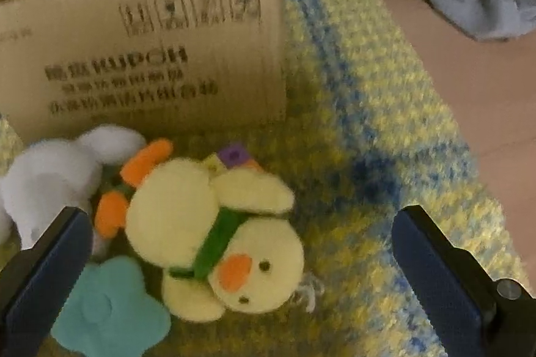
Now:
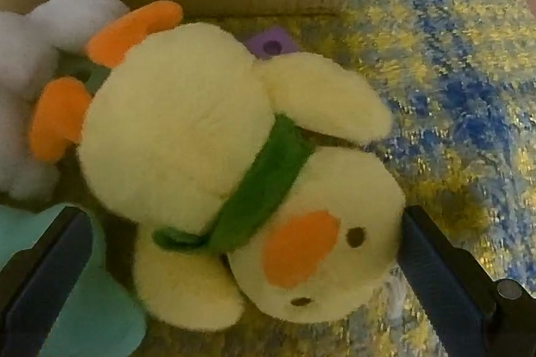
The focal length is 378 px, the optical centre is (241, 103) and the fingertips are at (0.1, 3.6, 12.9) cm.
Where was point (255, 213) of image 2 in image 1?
[213, 256]
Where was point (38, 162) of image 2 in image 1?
[101, 237]
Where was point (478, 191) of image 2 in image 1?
[371, 231]
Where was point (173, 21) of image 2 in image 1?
[167, 154]
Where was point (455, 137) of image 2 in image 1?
[357, 199]
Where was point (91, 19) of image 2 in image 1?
[121, 147]
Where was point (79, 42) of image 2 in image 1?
[114, 161]
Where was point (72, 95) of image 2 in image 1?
[118, 202]
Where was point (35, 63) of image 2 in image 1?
[90, 174]
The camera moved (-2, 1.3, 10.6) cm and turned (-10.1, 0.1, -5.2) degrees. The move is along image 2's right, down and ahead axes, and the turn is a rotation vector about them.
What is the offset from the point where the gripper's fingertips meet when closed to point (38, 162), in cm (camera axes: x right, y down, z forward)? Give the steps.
Same point in image 1: (101, 237)
Lens distortion: large, but it mostly cancels out here
Corrected for the turn = (101, 237) rotated by (10.1, -0.1, 5.2) degrees = (98, 153)
Shift in x = 98 - 38 = 60 px
Pixels from centre = 98 - 241 = -143 px
Depth = (focal length * move right - pixels from centre * move ahead) / shift = (378 * (-2) - (-143) * 10.6) / 60 = (-756 - (-1515.8)) / 60 = 759.8 / 60 = 12.7 cm
Right of the camera ≈ -7.7 cm
Down from the camera ≈ 2.2 cm
From the fingertips = (right, down, depth) - fingertips = (-7.7, 2.2, 12.7) - (0.1, 3.6, 12.9) = (-7.8, -1.4, -0.2) cm
Between the fingers? no
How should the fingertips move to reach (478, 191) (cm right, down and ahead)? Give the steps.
Same point in image 1: (371, 231)
Lens distortion: too large to triangulate
Depth by eye ≈ 13.7 cm
Right of the camera ≈ 10.3 cm
Down from the camera ≈ 3.8 cm
From the fingertips = (right, down, depth) - fingertips = (10.3, 3.8, 13.7) - (0.1, 3.6, 12.9) = (10.2, 0.2, 0.8) cm
Between the fingers? no
